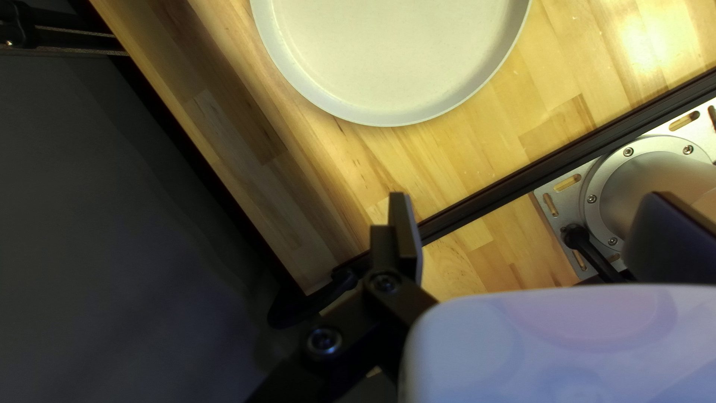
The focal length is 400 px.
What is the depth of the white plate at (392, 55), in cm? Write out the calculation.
True span: about 21.3 cm
Edges: (275, 63), (502, 63)
Apparent span = 502 - 275 = 227 px
Distance from the camera = focal length * true span / apparent span = 400 * 21.3 / 227 = 37.5 cm
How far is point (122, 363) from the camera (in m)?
0.338
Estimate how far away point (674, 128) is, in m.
0.384
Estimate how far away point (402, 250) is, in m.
0.111
